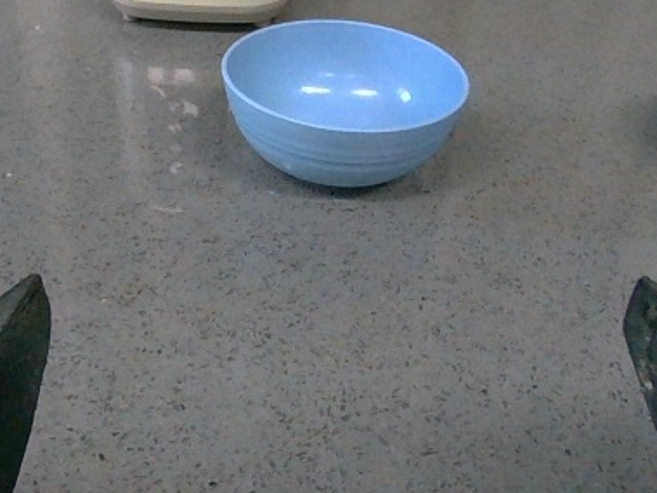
Approach-axis distance from fingertips to the blue bowl at (345,103), please.
(A) 19.8 cm (B) 32.3 cm (C) 52.8 cm (D) 86.3 cm
Answer: B
Would a move to the left bring the gripper in line with the blue bowl at (345,103)?
(A) Yes (B) No
Answer: B
